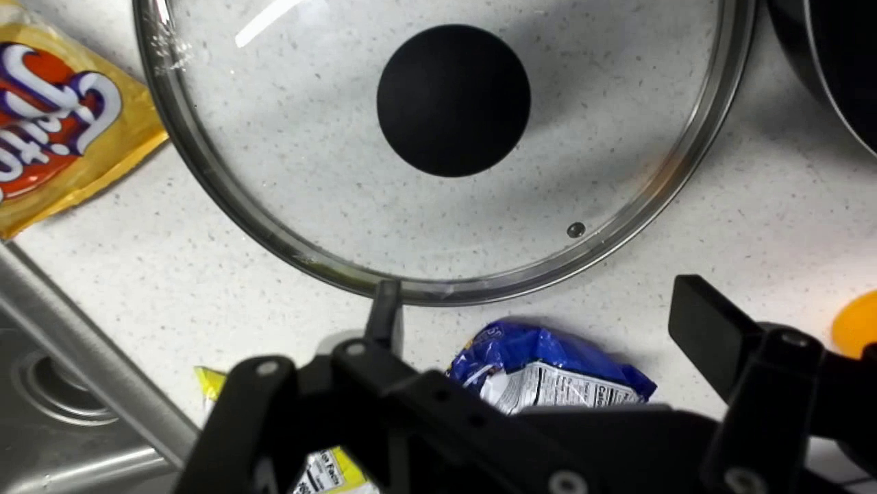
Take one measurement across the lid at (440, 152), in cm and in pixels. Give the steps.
Actual size ≈ 27.0 cm
Edges: (181, 152), (703, 152)
Apparent size = 703 − 181 = 522 px
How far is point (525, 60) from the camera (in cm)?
24.4
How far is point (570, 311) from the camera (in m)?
0.331
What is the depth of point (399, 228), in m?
0.292
